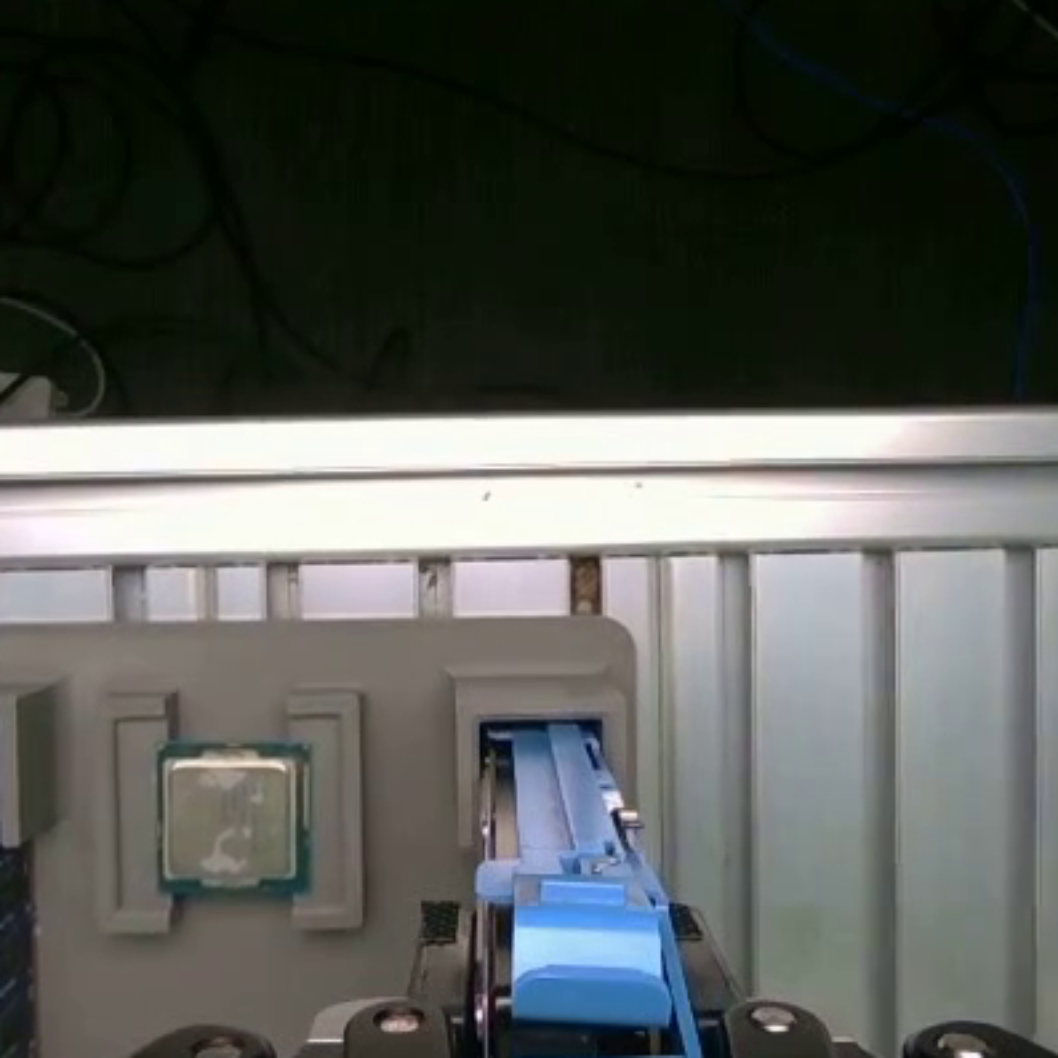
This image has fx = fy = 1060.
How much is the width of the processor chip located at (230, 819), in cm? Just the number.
3.6
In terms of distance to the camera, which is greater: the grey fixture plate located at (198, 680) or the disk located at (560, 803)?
grey fixture plate
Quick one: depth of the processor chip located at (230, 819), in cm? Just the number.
25.7
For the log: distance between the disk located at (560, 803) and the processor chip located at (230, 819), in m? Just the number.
0.112
